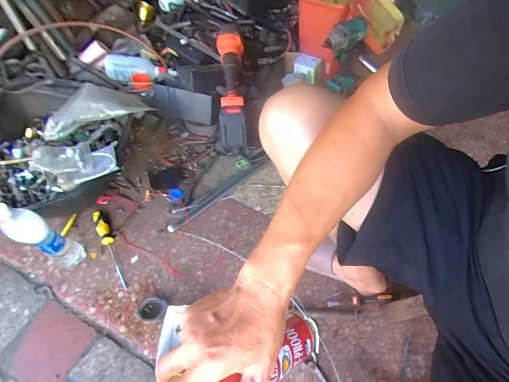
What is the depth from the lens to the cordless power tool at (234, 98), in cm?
79.6
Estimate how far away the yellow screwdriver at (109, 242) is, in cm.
74.1
